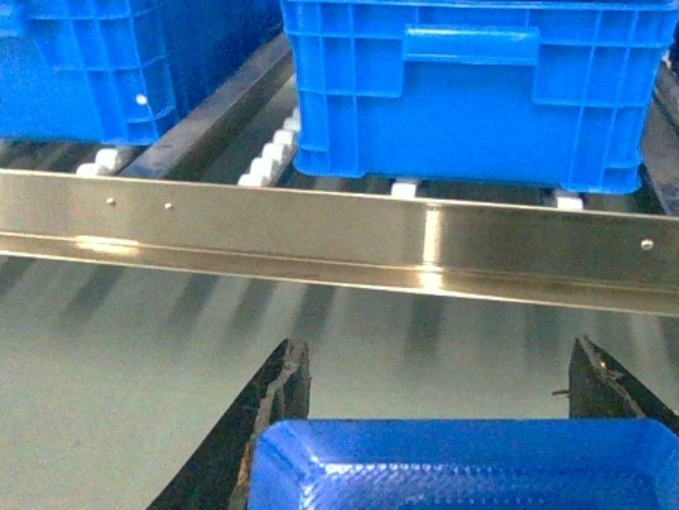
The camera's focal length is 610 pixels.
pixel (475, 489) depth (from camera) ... 0.060 m
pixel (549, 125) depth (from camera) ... 0.491 m
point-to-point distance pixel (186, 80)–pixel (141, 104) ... 0.077 m
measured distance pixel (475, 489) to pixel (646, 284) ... 0.498 m
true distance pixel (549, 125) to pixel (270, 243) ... 0.265 m
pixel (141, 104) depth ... 0.622 m
